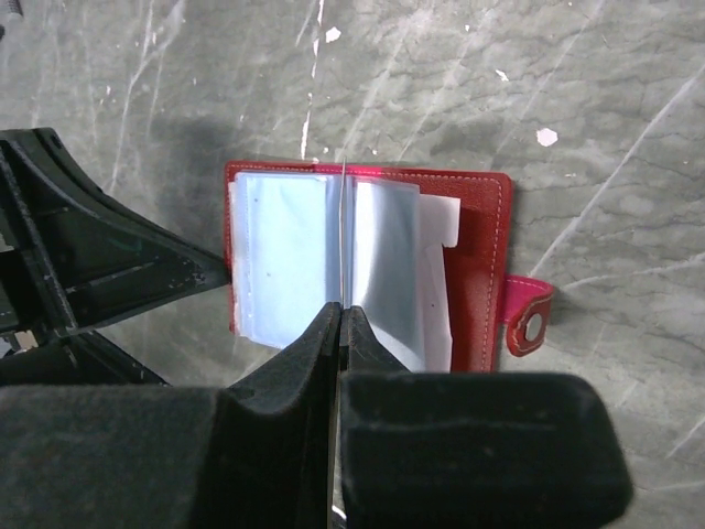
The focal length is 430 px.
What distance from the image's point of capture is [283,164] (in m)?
0.236

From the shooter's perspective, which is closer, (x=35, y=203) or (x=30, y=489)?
(x=30, y=489)

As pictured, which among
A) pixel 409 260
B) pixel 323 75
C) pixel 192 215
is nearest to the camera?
pixel 409 260

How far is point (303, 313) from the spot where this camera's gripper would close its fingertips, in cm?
8.0

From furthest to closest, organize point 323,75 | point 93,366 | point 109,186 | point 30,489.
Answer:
1. point 93,366
2. point 109,186
3. point 323,75
4. point 30,489

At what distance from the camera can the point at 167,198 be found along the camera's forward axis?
29.8 cm

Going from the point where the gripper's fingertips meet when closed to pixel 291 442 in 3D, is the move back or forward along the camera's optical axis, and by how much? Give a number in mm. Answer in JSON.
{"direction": "back", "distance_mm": 101}

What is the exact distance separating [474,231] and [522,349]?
0.051 metres

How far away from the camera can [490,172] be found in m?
0.173

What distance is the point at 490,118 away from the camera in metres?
0.173

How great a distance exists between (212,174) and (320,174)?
0.096 meters

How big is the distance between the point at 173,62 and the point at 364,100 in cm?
14.8

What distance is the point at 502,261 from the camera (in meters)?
0.173

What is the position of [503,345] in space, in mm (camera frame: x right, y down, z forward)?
(61, 36, 183)

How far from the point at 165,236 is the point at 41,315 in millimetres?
70

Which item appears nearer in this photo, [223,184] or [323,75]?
[323,75]

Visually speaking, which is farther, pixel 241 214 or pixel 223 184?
pixel 223 184

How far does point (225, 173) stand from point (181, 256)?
0.057 m

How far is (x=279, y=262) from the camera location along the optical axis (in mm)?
228

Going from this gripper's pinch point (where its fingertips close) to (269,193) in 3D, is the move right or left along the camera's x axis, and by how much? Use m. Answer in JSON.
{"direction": "left", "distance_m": 0.044}

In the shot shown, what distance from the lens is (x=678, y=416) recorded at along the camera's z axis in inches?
6.08

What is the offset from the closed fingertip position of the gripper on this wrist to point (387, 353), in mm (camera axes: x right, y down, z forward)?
(9, 4, -51)

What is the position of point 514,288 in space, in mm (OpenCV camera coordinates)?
(62, 11, 175)

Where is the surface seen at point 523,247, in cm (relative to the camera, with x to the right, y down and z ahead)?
(6.6, -0.6, 17.4)

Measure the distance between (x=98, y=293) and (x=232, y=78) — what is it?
0.455 feet

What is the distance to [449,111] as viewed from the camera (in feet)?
0.595

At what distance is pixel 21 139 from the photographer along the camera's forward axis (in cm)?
19.6
